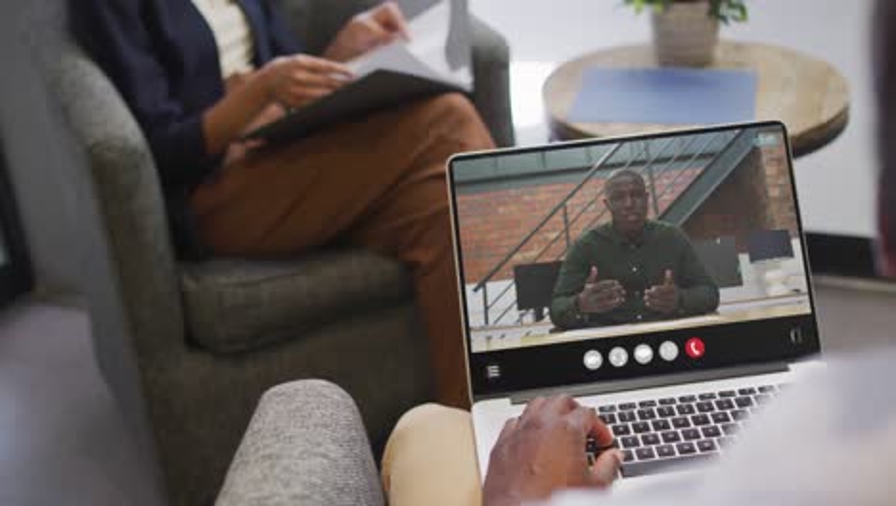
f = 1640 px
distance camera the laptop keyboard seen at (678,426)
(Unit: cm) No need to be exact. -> 174 centimetres
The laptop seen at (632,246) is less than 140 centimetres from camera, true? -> no
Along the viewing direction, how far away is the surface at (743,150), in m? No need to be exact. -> 1.82 metres
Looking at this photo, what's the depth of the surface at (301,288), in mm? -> 2461 millimetres
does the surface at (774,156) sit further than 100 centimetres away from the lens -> yes
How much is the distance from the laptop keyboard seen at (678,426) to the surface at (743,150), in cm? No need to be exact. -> 32 centimetres
